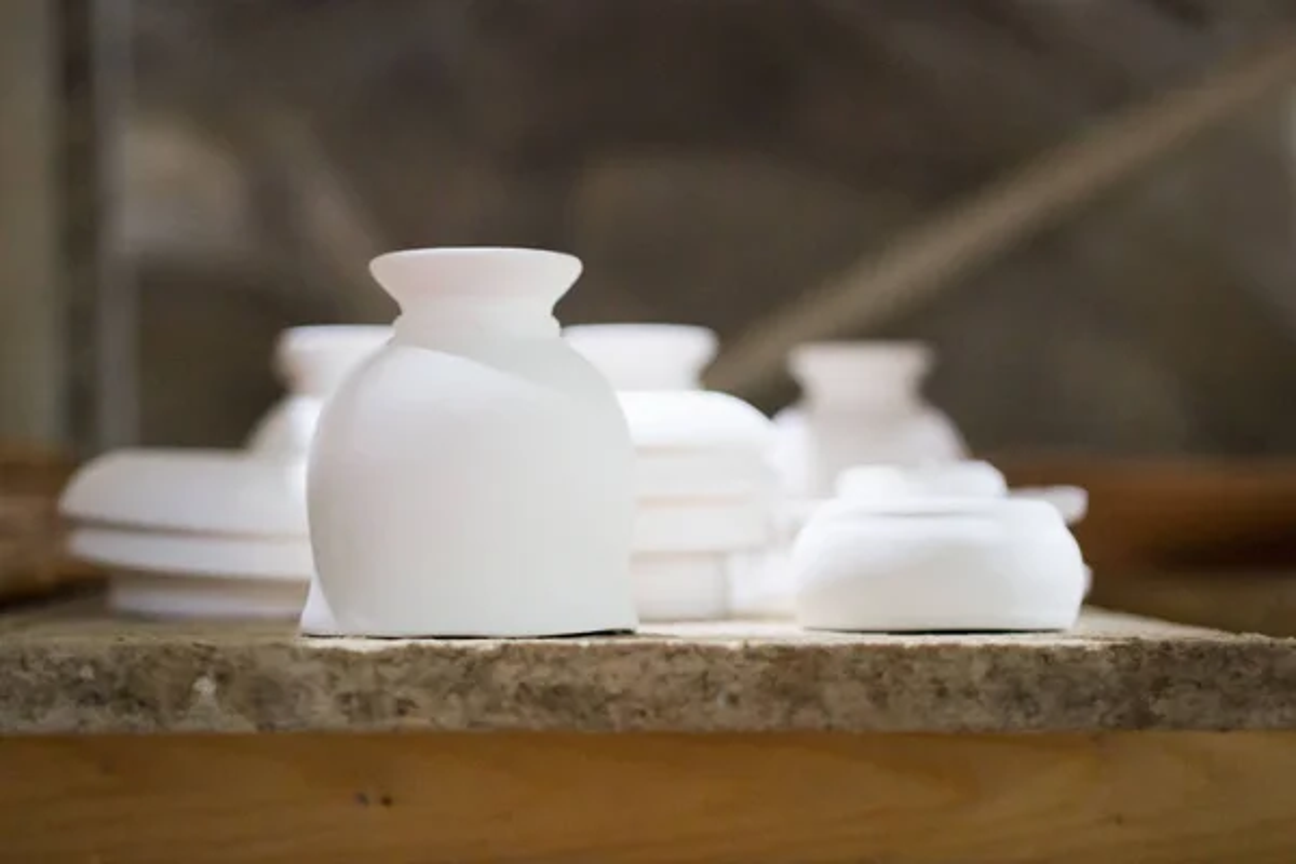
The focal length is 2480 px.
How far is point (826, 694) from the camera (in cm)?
102.9
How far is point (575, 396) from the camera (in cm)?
110.1
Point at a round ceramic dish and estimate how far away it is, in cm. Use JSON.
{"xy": [938, 567], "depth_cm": 110.9}
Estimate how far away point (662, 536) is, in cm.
121.1
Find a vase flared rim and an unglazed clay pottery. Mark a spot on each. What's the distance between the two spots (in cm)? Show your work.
Vase flared rim: pixel (478, 271), depth ≈ 110.9 cm
Unglazed clay pottery: pixel (474, 461), depth ≈ 107.4 cm
Gap in the image plane ≈ 8.5 cm
Depth gap = 110.9 − 107.4 = 3.5 cm
Straight-line distance = √(gap in the image plane² + depth gap²) = √(8.5² + 3.5²) = 9.2 cm
